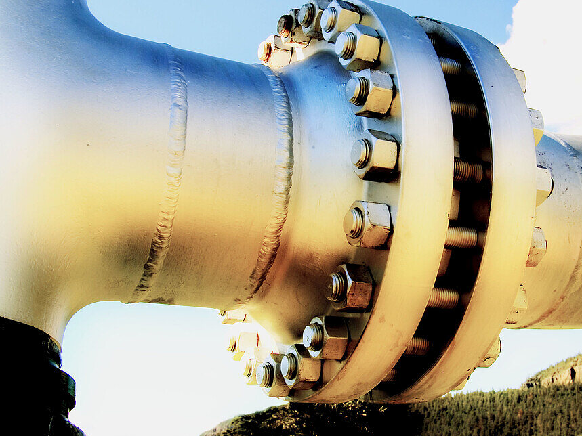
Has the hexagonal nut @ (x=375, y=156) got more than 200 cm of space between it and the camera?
No.

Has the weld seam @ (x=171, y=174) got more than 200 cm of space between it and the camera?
No.

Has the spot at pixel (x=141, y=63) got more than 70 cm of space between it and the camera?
Yes.

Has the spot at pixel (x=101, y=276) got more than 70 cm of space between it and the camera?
Yes.

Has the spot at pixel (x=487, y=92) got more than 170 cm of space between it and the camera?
No.

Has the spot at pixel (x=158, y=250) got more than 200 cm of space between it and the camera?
No.

